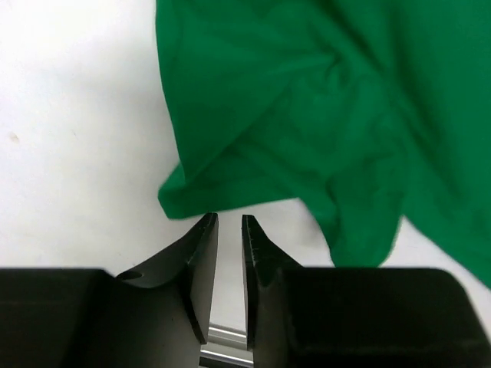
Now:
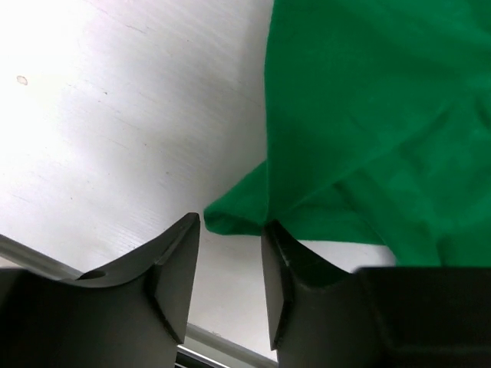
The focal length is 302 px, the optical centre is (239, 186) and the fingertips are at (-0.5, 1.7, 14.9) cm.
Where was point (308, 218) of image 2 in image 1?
[238, 188]
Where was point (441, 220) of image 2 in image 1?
[324, 165]
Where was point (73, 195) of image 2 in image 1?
[65, 221]
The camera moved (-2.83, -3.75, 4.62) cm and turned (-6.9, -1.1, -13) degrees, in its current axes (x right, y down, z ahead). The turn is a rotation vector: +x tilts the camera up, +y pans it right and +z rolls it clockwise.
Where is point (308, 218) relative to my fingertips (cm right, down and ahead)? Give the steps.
Same point in image 1: (238, 188)
Lens distortion: small
With the camera's turn undone = (238, 188) rotated by (6.9, 1.1, 13) degrees = (247, 152)
Parallax in y = 152 - 218 = -66 px
Pixels from centre = 152 - 186 = -34 px
Depth = (focal length * move down - pixels from centre * move ahead) / parallax = (302 * (-3.75) - (-34) * 4.62) / (-66) = (-1132.5 - (-157.08)) / (-66) = -975.42 / (-66) = 14.8 cm
Right of the camera = (x - centre x) * depth / focal length = (308 - 239) * 14.8 / 302 = 3.4 cm
Down from the camera = (y - centre y) * depth / focal length = (218 - 186) * 14.8 / 302 = 1.6 cm
Offset = (right, down, depth) - fingertips = (3.4, 1.6, 14.8) - (-0.5, 1.7, 14.9) = (3.9, -0.1, -0.1) cm
Would the fingertips close on that exact spot? maybe
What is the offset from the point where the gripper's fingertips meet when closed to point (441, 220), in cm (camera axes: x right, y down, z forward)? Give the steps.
Same point in image 1: (324, 165)
Lens distortion: small
With the camera's turn undone = (324, 165) rotated by (6.9, 1.1, 13) degrees = (338, 149)
Parallax in x = 338 - 441 = -103 px
Pixels from centre = 338 - 239 = 99 px
Depth = (focal length * move right - pixels from centre * move ahead) / parallax = (302 * (-2.83) - 99 * 4.62) / (-103) = (-854.66 - 457.38) / (-103) = -1312.04 / (-103) = 12.7 cm
Right of the camera = (x - centre x) * depth / focal length = (441 - 239) * 12.7 / 302 = 8.5 cm
Down from the camera = (y - centre y) * depth / focal length = (220 - 186) * 12.7 / 302 = 1.4 cm
Offset = (right, down, depth) - fingertips = (8.5, 1.4, 12.7) - (-0.5, 1.7, 14.9) = (9.0, -0.3, -2.2) cm
Would the fingertips close on that exact spot? no
